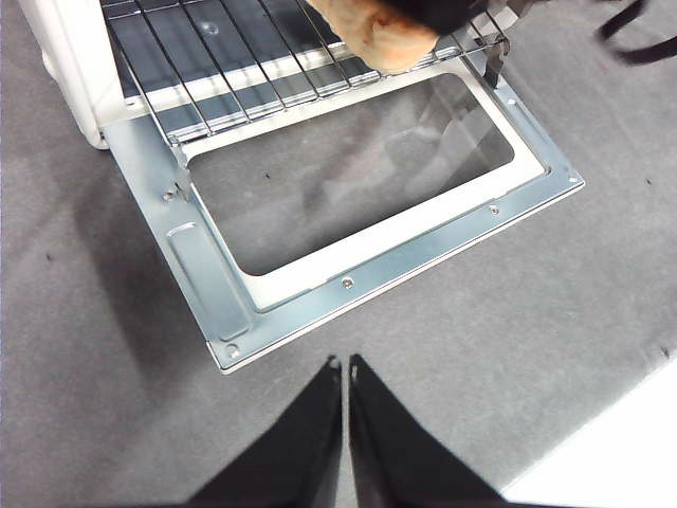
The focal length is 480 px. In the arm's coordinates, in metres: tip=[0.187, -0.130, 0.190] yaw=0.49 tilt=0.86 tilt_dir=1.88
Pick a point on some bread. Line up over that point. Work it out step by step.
Bread: pixel (386, 37)
Going straight down, the gripper lands at: (287, 435)
Error right in the image ~ 0.024 m
Error up in the image ~ 0.158 m
Image right, in the arm's axes = (cos(yaw), sin(yaw)) = (cos(0.49), sin(0.49)) = (0.882, 0.471)
Image up, in the arm's axes = (-sin(yaw), cos(yaw)) = (-0.471, 0.882)
Move = error right * image right + error up * image up = 0.024 * (0.882, 0.471) + 0.158 * (-0.471, 0.882) = (-0.053, 0.151) m
Target = tip + move = (0.187, -0.130) + (-0.053, 0.151) = (0.134, 0.021) m
Length of the move = sqrt((-0.053)**2 + 0.151**2) = 0.160 m
Lined up already (within 0.02 m)? 0.160 >= 0.02, so no
